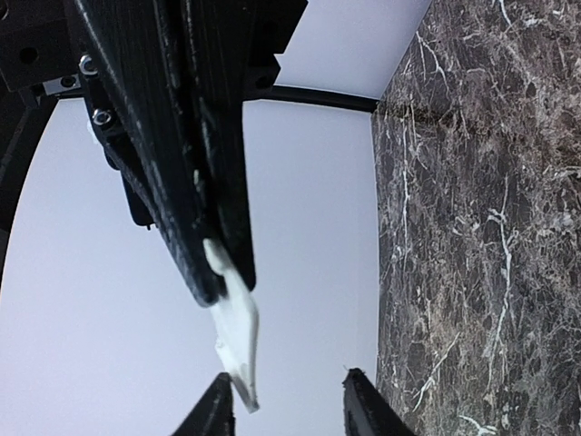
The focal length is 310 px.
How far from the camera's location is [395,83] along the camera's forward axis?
589mm

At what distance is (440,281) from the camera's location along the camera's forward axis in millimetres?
390

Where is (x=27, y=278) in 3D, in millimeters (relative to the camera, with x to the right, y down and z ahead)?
(-639, 148, 588)

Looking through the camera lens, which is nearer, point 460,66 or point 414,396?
point 460,66

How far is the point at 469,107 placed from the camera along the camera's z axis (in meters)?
0.336

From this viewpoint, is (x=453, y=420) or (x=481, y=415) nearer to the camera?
(x=481, y=415)

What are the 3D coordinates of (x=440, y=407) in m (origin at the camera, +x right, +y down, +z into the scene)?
(0.210, 0.250, 0.326)

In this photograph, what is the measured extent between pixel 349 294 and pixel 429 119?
1.286 feet

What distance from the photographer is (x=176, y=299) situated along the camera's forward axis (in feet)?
2.039

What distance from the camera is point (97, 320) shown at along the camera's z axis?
58.7cm

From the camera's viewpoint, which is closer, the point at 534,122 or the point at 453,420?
the point at 534,122

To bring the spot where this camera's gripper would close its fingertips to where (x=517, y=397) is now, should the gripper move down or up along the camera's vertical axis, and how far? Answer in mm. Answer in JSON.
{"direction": "down", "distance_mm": 116}

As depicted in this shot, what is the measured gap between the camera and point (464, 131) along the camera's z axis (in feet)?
1.157

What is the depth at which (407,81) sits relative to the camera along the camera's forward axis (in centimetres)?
53.2

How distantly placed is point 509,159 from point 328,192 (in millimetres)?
477

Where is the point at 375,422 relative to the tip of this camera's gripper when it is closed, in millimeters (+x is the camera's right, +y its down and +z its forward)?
(19, -7, -33)

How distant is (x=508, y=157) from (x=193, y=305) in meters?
0.607

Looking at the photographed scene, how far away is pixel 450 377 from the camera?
324 mm

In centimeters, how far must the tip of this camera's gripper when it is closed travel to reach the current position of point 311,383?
57.2

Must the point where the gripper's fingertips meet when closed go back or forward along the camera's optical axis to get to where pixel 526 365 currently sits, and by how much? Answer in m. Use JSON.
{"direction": "forward", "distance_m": 0.113}

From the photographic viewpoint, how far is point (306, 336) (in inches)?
24.27

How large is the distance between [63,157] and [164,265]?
442mm

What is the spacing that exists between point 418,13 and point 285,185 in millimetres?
491

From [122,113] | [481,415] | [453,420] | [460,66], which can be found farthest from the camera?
[460,66]

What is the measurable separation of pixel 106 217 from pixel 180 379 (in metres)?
0.406

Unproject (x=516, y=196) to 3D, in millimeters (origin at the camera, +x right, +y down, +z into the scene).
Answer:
(237, -23, 255)

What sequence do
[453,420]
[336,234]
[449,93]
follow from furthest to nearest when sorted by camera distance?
[336,234]
[449,93]
[453,420]
